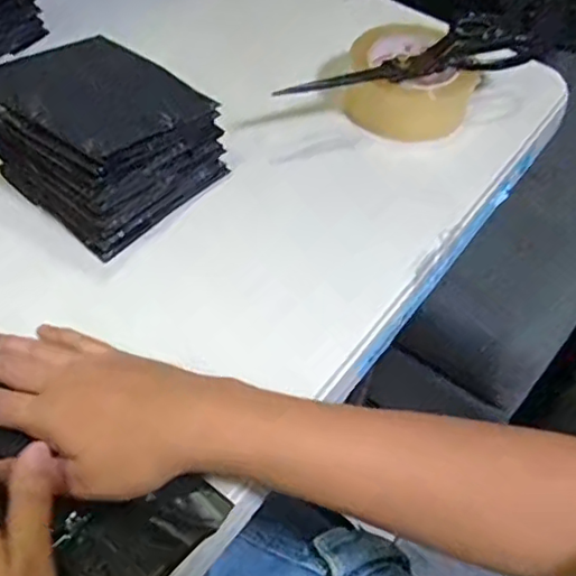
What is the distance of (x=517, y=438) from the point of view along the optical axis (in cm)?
39.8

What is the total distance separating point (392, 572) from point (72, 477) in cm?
29.5

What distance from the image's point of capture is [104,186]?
0.471m

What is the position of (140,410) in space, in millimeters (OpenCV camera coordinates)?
(-84, 70, 380)

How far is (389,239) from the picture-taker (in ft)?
2.029

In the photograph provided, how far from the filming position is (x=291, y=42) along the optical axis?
87.2 centimetres

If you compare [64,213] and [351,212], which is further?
[351,212]

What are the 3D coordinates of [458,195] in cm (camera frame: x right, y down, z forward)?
(15.5, -8.4, 62.2)

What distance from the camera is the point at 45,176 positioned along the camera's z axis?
50.3cm

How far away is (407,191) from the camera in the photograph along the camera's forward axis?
615mm

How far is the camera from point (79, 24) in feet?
3.053

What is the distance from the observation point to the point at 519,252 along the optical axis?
100.7 cm

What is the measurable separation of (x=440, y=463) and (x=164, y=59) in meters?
0.748

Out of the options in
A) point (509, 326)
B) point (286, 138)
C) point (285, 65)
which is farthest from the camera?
point (509, 326)

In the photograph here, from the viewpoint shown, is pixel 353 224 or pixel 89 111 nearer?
pixel 89 111

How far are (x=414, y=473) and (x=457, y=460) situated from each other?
0.026 m

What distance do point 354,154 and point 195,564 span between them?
1.213 ft

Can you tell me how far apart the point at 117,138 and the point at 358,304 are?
0.272 m

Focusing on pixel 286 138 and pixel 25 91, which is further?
pixel 286 138

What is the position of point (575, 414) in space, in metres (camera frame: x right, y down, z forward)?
(0.417, 0.184, 0.995)

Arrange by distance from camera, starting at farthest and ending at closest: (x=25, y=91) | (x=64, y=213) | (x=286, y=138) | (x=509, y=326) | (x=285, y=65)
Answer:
(x=509, y=326) → (x=285, y=65) → (x=286, y=138) → (x=64, y=213) → (x=25, y=91)

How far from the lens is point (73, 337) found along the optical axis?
17.81 inches

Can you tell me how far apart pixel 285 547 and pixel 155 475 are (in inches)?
8.61
